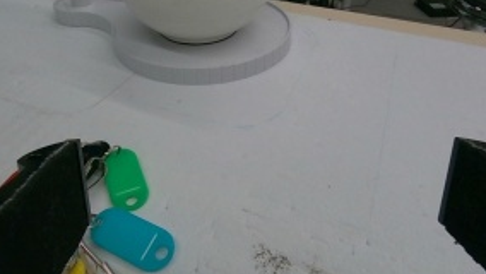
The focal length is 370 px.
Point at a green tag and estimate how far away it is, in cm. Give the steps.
Location: (127, 185)
Opposite edges: (106, 186), (142, 174)
Apparent size = √((142 − 106)² + (186 − 174)²) = 38 px
Actual size ≈ 2.1 cm
Distance from the camera = focal length × actual size ÷ apparent size = 370 × 2.1 ÷ 38 = 20.4 cm
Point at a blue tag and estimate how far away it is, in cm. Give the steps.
Location: (124, 235)
Opposite edges: (123, 257), (142, 219)
Apparent size = √((142 − 123)² + (257 − 219)²) = 42 px
Actual size ≈ 2.0 cm
Distance from the camera = focal length × actual size ÷ apparent size = 370 × 2.0 ÷ 42 = 17.6 cm
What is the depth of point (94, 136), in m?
0.254
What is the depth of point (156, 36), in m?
0.332
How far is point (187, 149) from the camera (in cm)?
24.3
